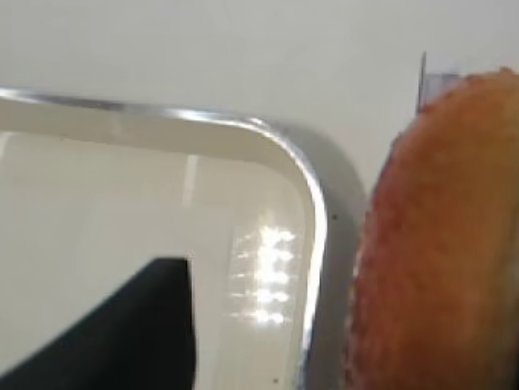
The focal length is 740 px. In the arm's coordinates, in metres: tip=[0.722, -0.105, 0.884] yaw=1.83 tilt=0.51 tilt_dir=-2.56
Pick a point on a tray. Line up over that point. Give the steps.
Tray: pixel (15, 203)
Going straight down, the gripper lands at: (354, 305)
Error right in the image ≈ -0.125 m
Error up in the image ≈ 0.021 m
Image right, in the arm's axes = (cos(yaw), sin(yaw)) = (cos(1.83), sin(1.83)) = (-0.256, 0.967)
Image up, in the arm's axes = (-sin(yaw), cos(yaw)) = (-0.967, -0.256)
Move = error right × image right + error up × image up = -0.125 × (-0.256, 0.967) + 0.021 × (-0.967, -0.256) = (0.012, -0.126) m
Goal = tip + move = (0.722, -0.105) + (0.012, -0.126) = (0.734, -0.231) m
Distance to move = √(0.012² + (-0.126)²) = 0.127 m
Lined up before moving (within 0.02 m)? 0.127 ≥ 0.02, so no
